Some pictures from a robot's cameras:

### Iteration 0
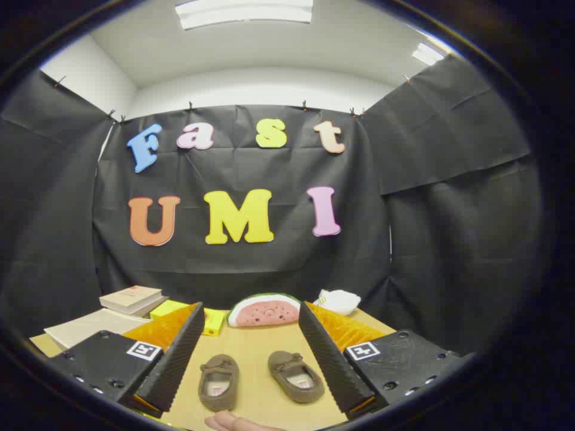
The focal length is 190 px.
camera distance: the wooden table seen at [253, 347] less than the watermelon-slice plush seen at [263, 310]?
yes
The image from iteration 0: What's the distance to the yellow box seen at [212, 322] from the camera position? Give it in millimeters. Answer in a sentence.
From the look of it, the yellow box seen at [212, 322] is 552 millimeters from the camera.

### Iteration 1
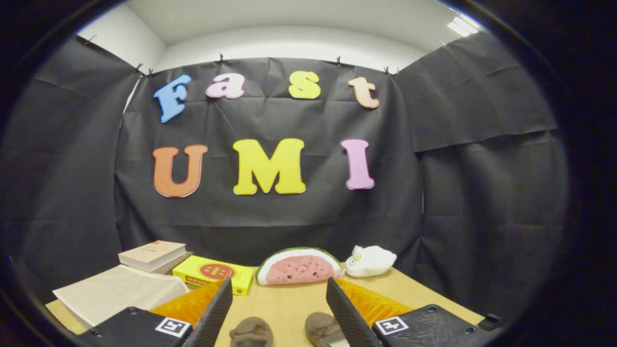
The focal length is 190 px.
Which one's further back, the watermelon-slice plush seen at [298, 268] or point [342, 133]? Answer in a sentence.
Out of the watermelon-slice plush seen at [298, 268] and point [342, 133], the one further from the camera is point [342, 133].

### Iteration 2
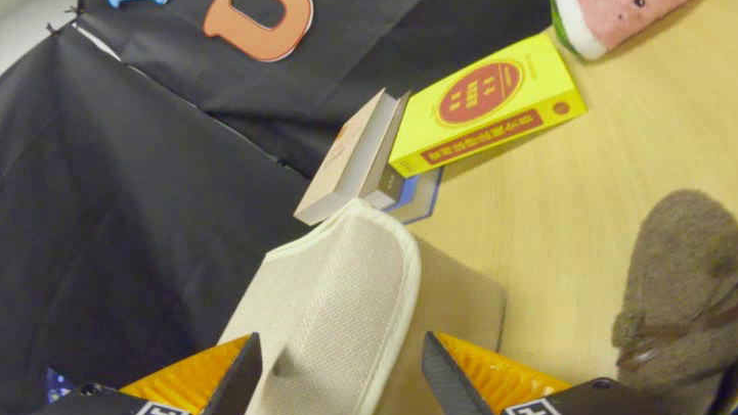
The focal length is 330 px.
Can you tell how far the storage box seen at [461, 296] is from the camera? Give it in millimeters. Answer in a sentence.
The camera is separated from the storage box seen at [461, 296] by 203 millimeters.

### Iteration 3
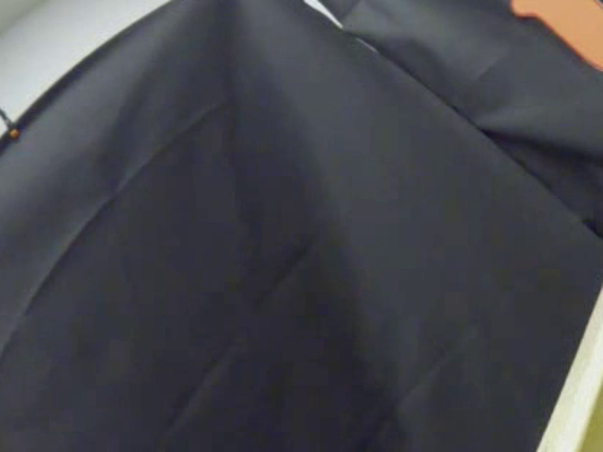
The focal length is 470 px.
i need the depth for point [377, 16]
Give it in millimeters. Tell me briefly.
Point [377, 16] appears at a camera distance of 1010 millimeters.
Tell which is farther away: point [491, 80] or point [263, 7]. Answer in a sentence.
Comparing point [263, 7] and point [491, 80], the more distant object is point [263, 7].
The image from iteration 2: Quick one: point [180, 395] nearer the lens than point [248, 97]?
yes
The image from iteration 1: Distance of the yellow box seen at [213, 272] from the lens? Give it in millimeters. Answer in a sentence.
The photo places the yellow box seen at [213, 272] at a depth of 501 millimeters.
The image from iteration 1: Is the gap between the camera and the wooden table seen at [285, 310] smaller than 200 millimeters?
no
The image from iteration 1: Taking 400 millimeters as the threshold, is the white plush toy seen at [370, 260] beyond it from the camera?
yes
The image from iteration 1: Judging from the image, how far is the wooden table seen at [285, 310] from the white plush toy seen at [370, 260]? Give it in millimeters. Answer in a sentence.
Between the wooden table seen at [285, 310] and the white plush toy seen at [370, 260], the distance is 356 millimeters.
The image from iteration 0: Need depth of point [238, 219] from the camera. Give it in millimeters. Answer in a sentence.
The distance between the camera and point [238, 219] comes out to 977 millimeters.
